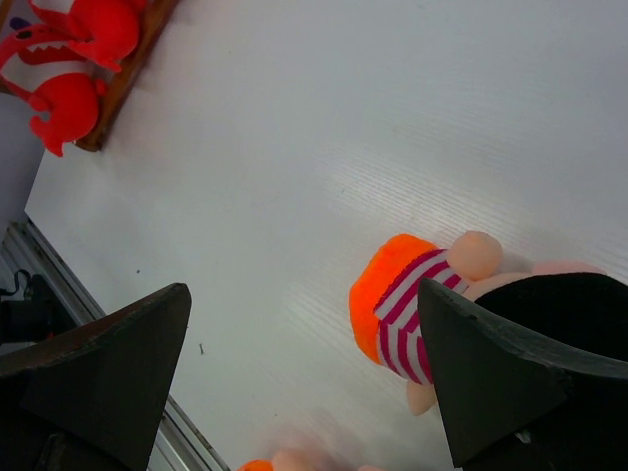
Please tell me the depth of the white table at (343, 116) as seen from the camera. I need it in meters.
0.360m
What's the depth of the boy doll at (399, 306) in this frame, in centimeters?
22.4cm
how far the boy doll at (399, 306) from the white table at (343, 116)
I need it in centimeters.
20.2cm
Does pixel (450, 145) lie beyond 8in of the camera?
yes
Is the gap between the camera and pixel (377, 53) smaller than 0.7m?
yes
